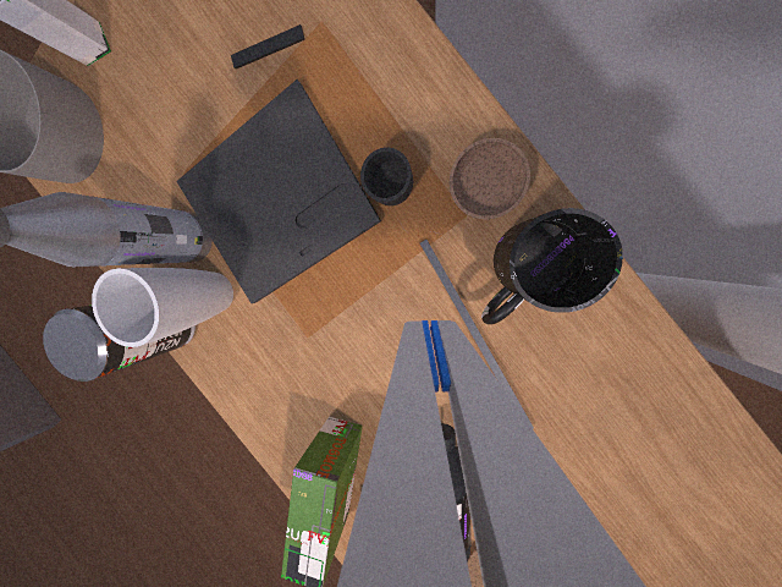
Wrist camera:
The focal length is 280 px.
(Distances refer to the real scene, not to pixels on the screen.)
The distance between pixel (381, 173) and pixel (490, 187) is 4.5 inches.
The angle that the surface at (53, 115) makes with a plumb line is 0 deg.
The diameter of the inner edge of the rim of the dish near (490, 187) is 2.7 inches.
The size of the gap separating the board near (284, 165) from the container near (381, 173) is 0.2 inches.
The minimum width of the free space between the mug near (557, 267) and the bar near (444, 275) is 0.9 inches.
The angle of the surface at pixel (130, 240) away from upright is 0 deg.
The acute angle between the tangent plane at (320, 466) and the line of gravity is 0 deg.
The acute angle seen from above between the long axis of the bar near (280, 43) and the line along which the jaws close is 12 deg.
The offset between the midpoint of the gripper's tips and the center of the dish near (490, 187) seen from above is 4.2 inches.
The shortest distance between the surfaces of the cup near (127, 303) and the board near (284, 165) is 0.6 inches.
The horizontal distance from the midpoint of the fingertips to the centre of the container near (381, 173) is 4.4 inches.
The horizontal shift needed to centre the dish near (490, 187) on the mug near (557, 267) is 3.6 inches.
